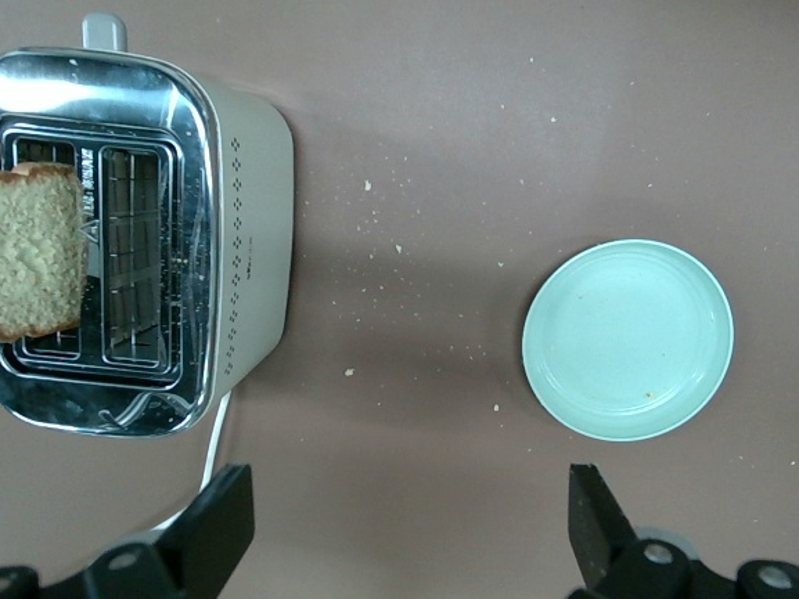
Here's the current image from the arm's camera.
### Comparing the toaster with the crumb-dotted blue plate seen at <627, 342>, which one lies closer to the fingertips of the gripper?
toaster

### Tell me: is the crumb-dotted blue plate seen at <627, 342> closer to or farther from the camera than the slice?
farther

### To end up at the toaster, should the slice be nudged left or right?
right

